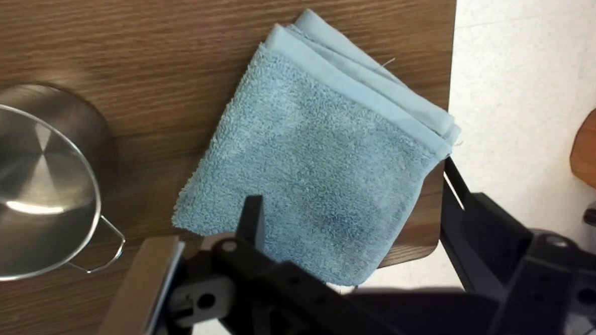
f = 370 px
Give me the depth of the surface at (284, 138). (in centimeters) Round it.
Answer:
~26 centimeters
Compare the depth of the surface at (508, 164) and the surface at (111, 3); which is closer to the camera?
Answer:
the surface at (111, 3)
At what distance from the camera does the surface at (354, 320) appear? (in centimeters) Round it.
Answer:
~8 centimeters
